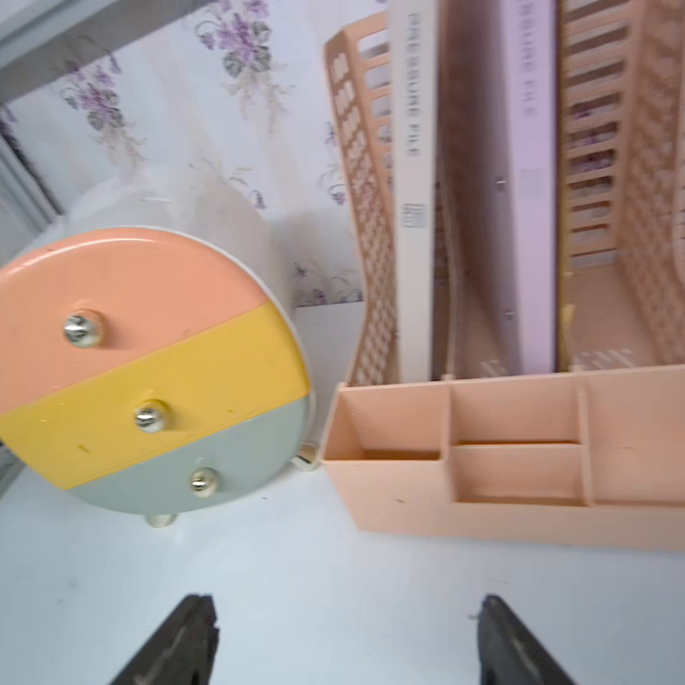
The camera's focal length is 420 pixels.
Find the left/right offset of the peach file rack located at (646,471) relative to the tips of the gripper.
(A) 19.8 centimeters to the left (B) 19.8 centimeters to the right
B
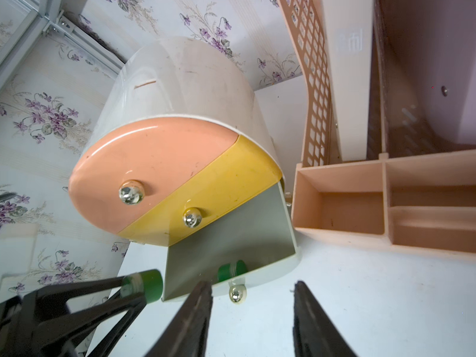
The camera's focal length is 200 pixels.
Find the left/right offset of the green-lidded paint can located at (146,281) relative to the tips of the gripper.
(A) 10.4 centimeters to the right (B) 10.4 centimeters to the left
B
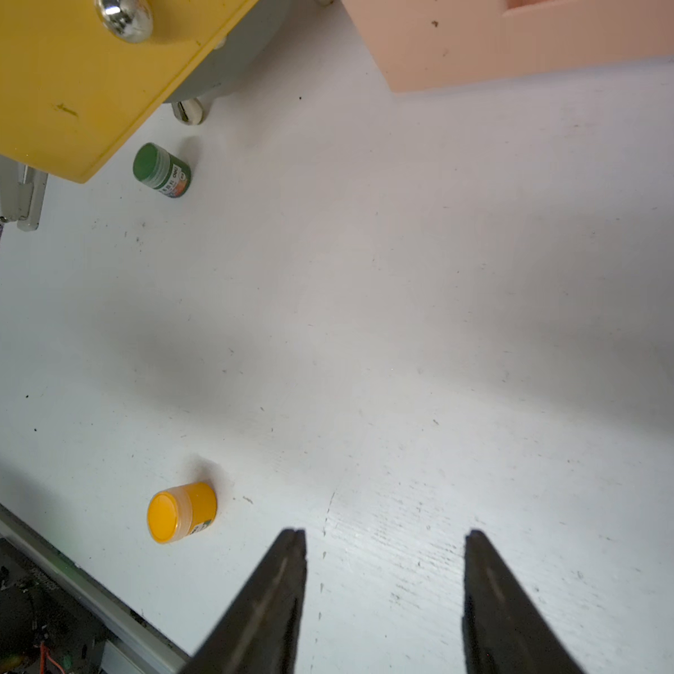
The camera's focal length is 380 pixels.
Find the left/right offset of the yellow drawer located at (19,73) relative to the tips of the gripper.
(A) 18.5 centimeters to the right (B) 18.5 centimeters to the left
B
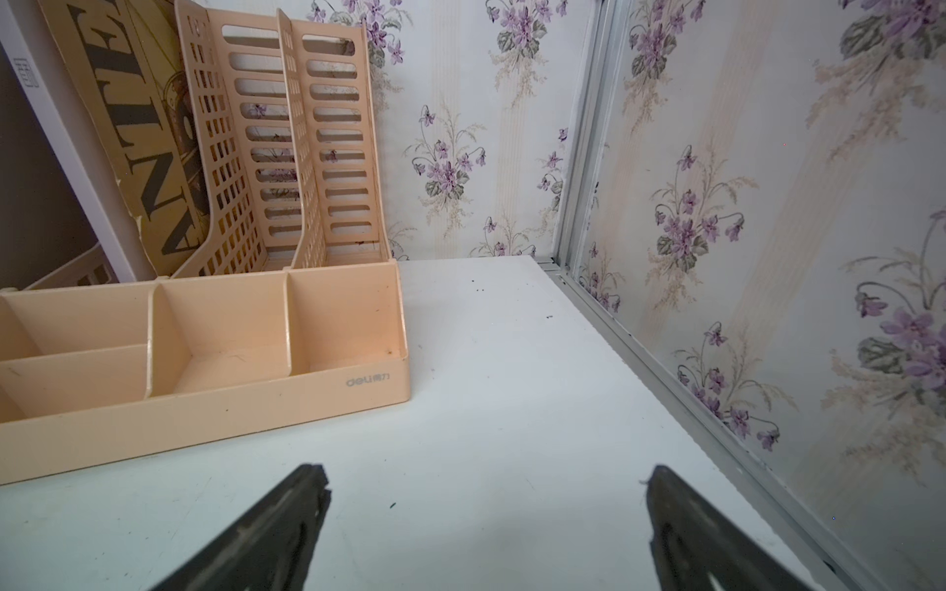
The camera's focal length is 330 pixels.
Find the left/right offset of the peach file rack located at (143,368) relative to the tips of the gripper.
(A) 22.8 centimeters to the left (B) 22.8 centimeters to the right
A
